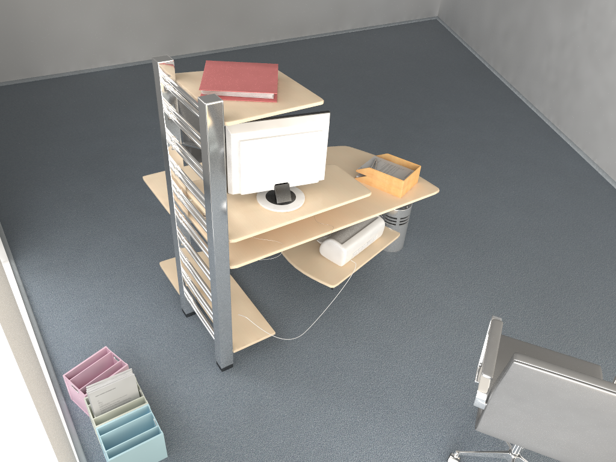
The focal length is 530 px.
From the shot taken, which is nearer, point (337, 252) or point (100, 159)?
point (337, 252)

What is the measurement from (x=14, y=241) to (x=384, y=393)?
269 centimetres

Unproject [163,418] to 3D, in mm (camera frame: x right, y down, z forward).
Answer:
(-724, 941, 2670)

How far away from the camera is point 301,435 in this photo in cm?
264

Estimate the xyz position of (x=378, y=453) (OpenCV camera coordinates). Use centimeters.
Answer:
(34, 108, 259)

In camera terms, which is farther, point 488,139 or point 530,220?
point 488,139

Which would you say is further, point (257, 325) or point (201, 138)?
point (257, 325)

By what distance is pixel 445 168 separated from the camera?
4.85 metres

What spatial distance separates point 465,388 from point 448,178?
2239 mm

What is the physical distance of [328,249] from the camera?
3.24 meters

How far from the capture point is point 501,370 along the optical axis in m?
2.36

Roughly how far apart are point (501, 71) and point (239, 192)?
5309mm

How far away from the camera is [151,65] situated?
6.39 m

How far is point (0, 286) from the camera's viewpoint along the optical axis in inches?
28.9

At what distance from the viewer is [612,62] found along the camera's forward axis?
478cm

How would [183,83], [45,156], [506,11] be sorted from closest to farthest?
[183,83], [45,156], [506,11]

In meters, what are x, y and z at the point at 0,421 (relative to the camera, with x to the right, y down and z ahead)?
(-0.29, 0.18, 0.50)

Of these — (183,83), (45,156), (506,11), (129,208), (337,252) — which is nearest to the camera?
(183,83)

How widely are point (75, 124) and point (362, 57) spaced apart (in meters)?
3.76

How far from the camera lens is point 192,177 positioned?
310cm

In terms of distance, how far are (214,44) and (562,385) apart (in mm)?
6178

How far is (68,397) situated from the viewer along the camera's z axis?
2.73m

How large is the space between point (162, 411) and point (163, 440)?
0.29 metres
